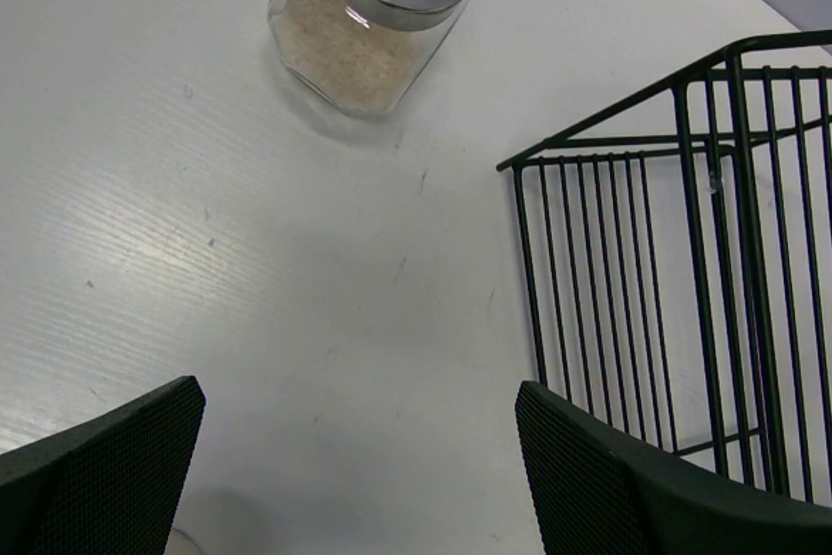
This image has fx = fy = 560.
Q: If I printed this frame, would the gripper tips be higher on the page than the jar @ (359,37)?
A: No.
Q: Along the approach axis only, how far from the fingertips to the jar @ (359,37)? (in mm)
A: 179 mm more.
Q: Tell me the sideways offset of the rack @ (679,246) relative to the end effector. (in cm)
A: Maybe 22 cm right.
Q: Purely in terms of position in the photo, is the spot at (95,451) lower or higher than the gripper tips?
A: In the photo, the spot at (95,451) appears lower than the gripper tips.
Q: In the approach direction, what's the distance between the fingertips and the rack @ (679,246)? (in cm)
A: About 22 cm along the axis.
